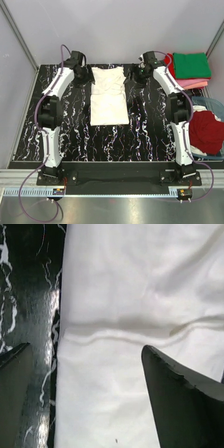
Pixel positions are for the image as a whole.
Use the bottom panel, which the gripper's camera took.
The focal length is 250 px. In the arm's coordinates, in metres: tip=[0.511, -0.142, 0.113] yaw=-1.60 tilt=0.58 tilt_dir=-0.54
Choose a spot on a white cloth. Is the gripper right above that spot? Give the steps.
White cloth: at (152, 278)
Where the gripper would land: (59, 305)
Offset right in the picture ≈ 0.090 m
Offset up in the picture ≈ 0.024 m
Picture right, in the arm's axes = (cos(yaw), sin(yaw)) = (cos(-1.60), sin(-1.60)) = (-0.029, -1.000)
Picture up, in the arm's axes = (-sin(yaw), cos(yaw)) = (1.000, -0.029)
Move = offset right × picture right + offset up × picture up = 0.090 × (-0.029, -1.000) + 0.024 × (1.000, -0.029) = (0.021, -0.091) m
Goal = tip + move = (0.511, -0.142) + (0.021, -0.091) = (0.532, -0.233) m
Distance to move = √(0.021² + (-0.091)²) = 0.093 m
Lined up (within 0.02 m)? 0.093 ≥ 0.02, so no
